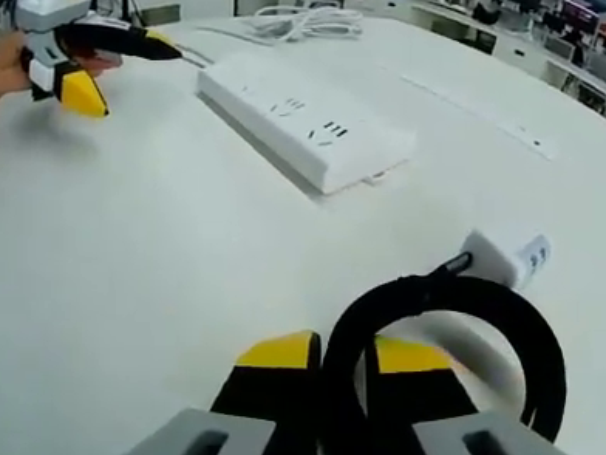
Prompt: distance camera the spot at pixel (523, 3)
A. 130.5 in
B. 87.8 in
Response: A.

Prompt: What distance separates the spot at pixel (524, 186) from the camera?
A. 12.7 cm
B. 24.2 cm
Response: B.

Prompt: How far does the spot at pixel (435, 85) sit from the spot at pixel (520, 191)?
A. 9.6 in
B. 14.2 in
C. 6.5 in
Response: A.

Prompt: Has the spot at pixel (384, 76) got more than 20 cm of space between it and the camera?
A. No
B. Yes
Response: B.

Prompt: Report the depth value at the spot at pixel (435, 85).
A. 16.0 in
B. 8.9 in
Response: A.

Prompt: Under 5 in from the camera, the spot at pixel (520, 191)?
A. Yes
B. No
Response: B.

